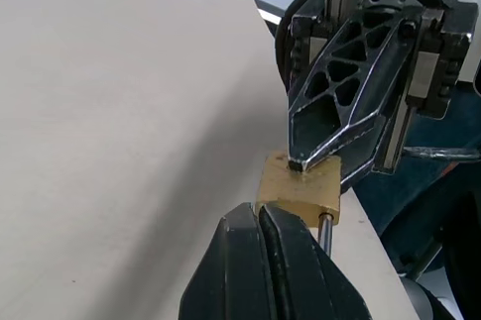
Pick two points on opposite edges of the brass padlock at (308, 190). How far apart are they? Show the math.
Physical size ~ 2.2 cm
Edge pixels: (259, 187), (340, 193)
Size in pixels = sqrt((340 - 259)**2 + (193 - 187)**2) = 81 px
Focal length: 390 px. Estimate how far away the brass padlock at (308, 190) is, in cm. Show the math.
Distance = focal length * physical size / size in pixels = 390 * 2.2 / 81 = 10.6 cm
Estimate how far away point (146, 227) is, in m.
0.225
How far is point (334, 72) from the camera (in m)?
0.122
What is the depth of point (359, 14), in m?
0.136
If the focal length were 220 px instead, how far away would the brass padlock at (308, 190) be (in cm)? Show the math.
Distance = focal length * physical size / size in pixels = 220 * 2.2 / 81 = 6.0 cm
